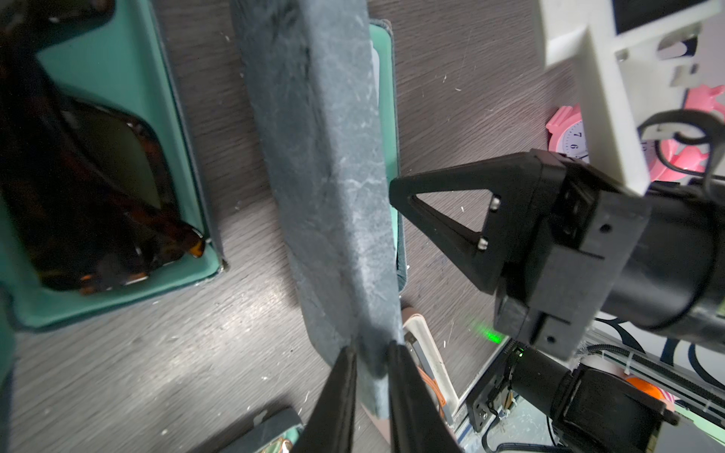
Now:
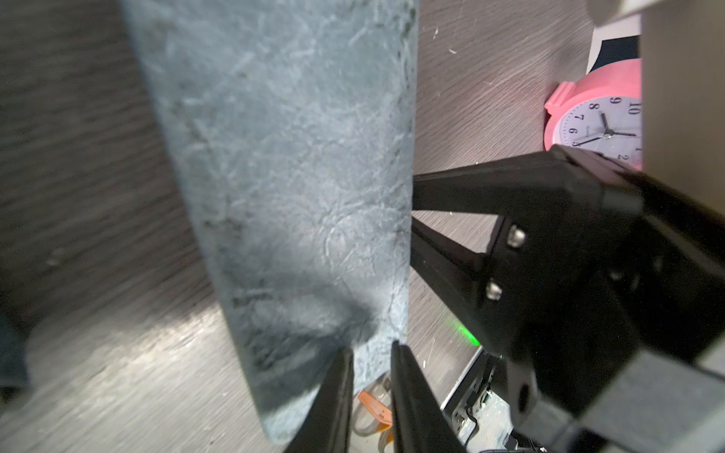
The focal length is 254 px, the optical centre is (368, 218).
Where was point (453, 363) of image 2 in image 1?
[471, 354]
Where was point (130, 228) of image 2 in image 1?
[269, 193]
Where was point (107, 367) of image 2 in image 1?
[248, 275]
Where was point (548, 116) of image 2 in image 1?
[550, 134]
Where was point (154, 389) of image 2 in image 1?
[267, 298]
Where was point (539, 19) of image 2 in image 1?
[531, 60]
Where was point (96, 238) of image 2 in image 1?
[254, 197]
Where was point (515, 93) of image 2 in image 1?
[515, 117]
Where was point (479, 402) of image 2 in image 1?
[502, 401]
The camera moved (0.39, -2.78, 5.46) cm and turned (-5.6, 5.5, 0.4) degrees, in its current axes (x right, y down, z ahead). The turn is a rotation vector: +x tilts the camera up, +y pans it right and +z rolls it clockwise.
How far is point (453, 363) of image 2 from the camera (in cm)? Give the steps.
In image 1: (471, 354)
Lens distortion: small, but non-square pixels can throw off triangulation
Depth ≈ 28.1 cm
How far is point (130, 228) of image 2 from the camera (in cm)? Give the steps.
In image 1: (269, 193)
Lens distortion: small
Corrected for the turn = (269, 193) rotated by (5.6, -5.5, -0.4) degrees = (238, 167)
Disparity in x = 238 - 130 = 108 px
Pixels from centre = 238 - 368 = -130 px
Depth = (focal length × move right - pixels from centre × move ahead) / disparity = (254 × 0.39 - (-130) × 5.46) / 108 = (99.06 - (-709.8)) / 108 = 808.86 / 108 = 7.5 cm
